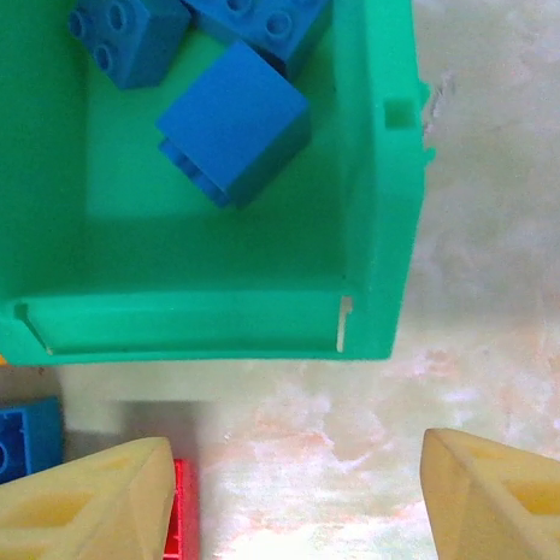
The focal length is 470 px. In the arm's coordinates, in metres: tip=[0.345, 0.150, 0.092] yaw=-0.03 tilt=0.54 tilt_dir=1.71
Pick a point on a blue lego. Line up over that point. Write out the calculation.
Blue lego: pixel (130, 24)
Where the gripper would land: (317, 392)
Gap right in the picture ≈ -0.055 m
Gap up in the picture ≈ 0.122 m
Picture right, in the arm's axes = (cos(yaw), sin(yaw)) = (cos(-0.03), sin(-0.03)) = (1.000, -0.030)
Picture up, in the arm's axes = (-sin(yaw), cos(yaw)) = (0.030, 1.000)
Move = gap right × picture right + gap up × picture up = -0.055 × (1.000, -0.030) + 0.122 × (0.030, 1.000) = (-0.051, 0.124) m
Target = tip + move = (0.345, 0.150) + (-0.051, 0.124) = (0.294, 0.274) m
Distance to move = √((-0.051)² + 0.124²) = 0.134 m
Lined up already (within 0.02 m)? 0.134 ≥ 0.02, so no
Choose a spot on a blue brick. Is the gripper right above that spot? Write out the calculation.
Blue brick: pixel (240, 123)
Where the gripper would land: (317, 392)
Gap right in the picture ≈ -0.020 m
Gap up in the picture ≈ 0.087 m
Picture right, in the arm's axes = (cos(yaw), sin(yaw)) = (cos(-0.03), sin(-0.03)) = (1.000, -0.030)
Picture up, in the arm's axes = (-sin(yaw), cos(yaw)) = (0.030, 1.000)
Move = gap right × picture right + gap up × picture up = -0.020 × (1.000, -0.030) + 0.087 × (0.030, 1.000) = (-0.017, 0.088) m
Target = tip + move = (0.345, 0.150) + (-0.017, 0.088) = (0.328, 0.238) m
Distance to move = √((-0.017)² + 0.088²) = 0.090 m
Lined up (within 0.02 m)? 0.090 ≥ 0.02, so no
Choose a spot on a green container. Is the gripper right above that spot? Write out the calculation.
Green container: pixel (47, 213)
Where the gripper would land: (317, 392)
Gap right in the picture ≈ -0.085 m
Gap up in the picture ≈ 0.063 m
Picture right, in the arm's axes = (cos(yaw), sin(yaw)) = (cos(-0.03), sin(-0.03)) = (1.000, -0.030)
Picture up, in the arm's axes = (-sin(yaw), cos(yaw)) = (0.030, 1.000)
Move = gap right × picture right + gap up × picture up = -0.085 × (1.000, -0.030) + 0.063 × (0.030, 1.000) = (-0.083, 0.066) m
Target = tip + move = (0.345, 0.150) + (-0.083, 0.066) = (0.262, 0.216) m
Distance to move = √((-0.083)² + 0.066²) = 0.106 m
Lined up (within 0.02 m)? 0.106 ≥ 0.02, so no
